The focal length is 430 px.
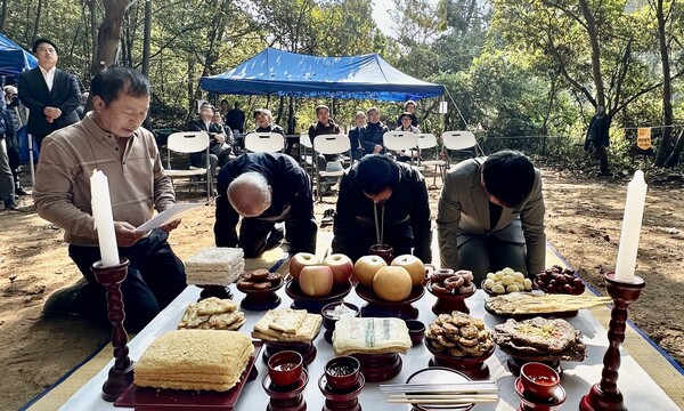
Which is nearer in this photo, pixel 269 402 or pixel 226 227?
pixel 269 402

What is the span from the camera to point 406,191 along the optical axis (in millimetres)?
2713

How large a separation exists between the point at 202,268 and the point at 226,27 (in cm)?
1630

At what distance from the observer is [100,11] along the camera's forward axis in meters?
16.0

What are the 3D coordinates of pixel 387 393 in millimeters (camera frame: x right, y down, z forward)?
(113, 471, 1078)

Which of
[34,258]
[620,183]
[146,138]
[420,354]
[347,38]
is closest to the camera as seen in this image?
[420,354]

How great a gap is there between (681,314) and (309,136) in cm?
614

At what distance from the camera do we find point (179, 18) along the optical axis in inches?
599

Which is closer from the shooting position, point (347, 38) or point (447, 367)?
point (447, 367)

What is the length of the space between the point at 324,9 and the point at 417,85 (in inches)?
346

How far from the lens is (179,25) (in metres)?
15.1

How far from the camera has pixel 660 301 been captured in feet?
9.99

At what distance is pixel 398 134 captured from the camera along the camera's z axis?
7.29 metres

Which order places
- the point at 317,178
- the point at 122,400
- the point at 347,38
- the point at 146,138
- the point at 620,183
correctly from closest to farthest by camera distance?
the point at 122,400
the point at 146,138
the point at 317,178
the point at 620,183
the point at 347,38

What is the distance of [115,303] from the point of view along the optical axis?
3.82 feet

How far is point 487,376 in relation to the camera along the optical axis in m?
1.18

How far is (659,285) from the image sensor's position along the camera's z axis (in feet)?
11.0

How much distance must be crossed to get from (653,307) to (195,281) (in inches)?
119

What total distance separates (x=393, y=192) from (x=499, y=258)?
0.79 meters

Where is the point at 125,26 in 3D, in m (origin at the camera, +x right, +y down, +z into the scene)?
(-6.52, -5.38, 12.97)

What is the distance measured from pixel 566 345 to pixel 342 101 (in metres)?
17.6

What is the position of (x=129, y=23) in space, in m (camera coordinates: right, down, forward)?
(-7.40, -6.33, 14.95)

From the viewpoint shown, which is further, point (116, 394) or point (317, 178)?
point (317, 178)
